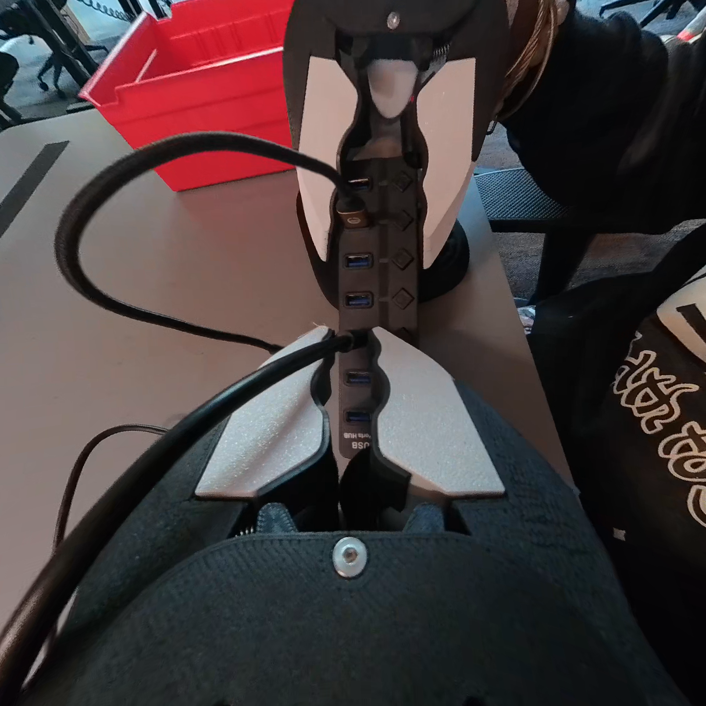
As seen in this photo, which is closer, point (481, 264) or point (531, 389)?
point (531, 389)

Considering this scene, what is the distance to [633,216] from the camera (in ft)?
0.896

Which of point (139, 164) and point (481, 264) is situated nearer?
point (139, 164)

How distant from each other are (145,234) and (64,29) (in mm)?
3263

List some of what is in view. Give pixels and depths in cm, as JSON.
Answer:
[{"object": "red bin", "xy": [198, 99], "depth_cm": 26.7}, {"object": "black USB plug", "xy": [346, 339], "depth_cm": 11.8}, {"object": "long black USB hub", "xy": [377, 275], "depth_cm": 16.7}, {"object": "tan table", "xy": [172, 267], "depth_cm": 29.6}]

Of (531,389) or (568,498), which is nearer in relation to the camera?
(568,498)

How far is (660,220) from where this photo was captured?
265mm

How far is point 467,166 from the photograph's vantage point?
0.484 ft

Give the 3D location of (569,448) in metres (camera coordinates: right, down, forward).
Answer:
(0.148, 0.065, 0.203)

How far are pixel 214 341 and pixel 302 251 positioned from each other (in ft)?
0.373

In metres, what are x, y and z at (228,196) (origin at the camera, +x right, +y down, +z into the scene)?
(-0.142, -0.178, 0.337)

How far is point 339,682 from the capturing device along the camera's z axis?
3.8cm

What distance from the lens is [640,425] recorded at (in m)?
0.180

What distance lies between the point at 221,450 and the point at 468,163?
16.6 cm

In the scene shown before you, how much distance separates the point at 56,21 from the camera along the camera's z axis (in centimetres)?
202.1

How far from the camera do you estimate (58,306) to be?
295 mm

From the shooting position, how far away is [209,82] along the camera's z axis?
10.10 inches

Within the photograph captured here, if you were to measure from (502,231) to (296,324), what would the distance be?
255mm
